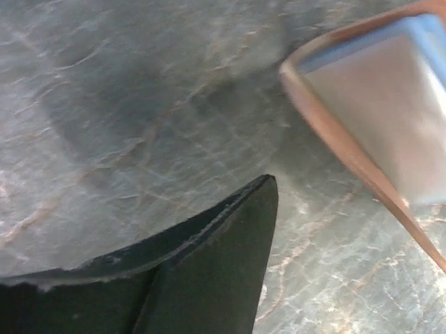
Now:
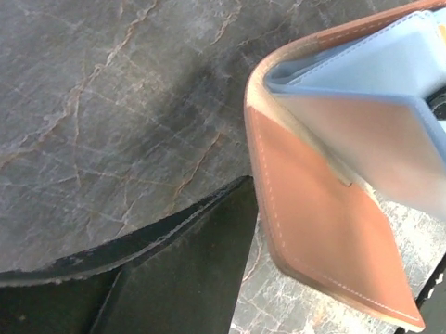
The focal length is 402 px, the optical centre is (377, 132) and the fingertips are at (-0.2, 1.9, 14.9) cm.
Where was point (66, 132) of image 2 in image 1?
[139, 155]
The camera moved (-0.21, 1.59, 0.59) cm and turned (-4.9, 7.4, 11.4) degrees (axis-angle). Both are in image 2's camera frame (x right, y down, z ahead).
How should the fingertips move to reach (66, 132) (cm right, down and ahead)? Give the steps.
In image 1: (139, 155)
Lens distortion: small
Corrected for the turn = (139, 155) rotated by (4.9, -7.4, -11.4) degrees = (72, 177)
Shift in y = 177 - 132 = 45 px
Pixels from centre = 177 - 132 = 45 px
Depth = (focal length × move down - pixels from centre × move ahead) / shift = (402 × 1.59 - 45 × 0.59) / 45 = (639.18 - 26.55) / 45 = 612.63 / 45 = 13.6 cm
Right of the camera ≈ -10.7 cm
Down from the camera ≈ 0.0 cm
Offset = (right, down, depth) - fingertips = (-10.7, 0.0, 13.6) - (-0.2, 1.9, 14.9) = (-10.5, -1.9, -1.3) cm
Between the fingers? no
